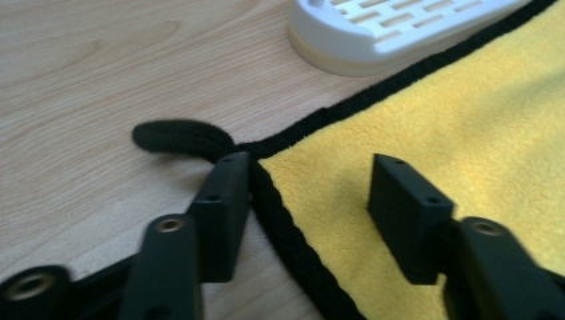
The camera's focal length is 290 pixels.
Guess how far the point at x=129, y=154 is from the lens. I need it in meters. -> approximately 0.119 meters
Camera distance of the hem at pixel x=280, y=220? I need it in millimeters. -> approximately 98 millimeters
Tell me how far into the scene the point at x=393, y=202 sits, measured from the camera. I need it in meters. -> approximately 0.080 meters
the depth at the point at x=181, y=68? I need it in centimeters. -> approximately 14.5 centimeters
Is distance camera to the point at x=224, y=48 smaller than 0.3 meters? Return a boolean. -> true
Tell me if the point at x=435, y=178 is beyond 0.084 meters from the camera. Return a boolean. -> true
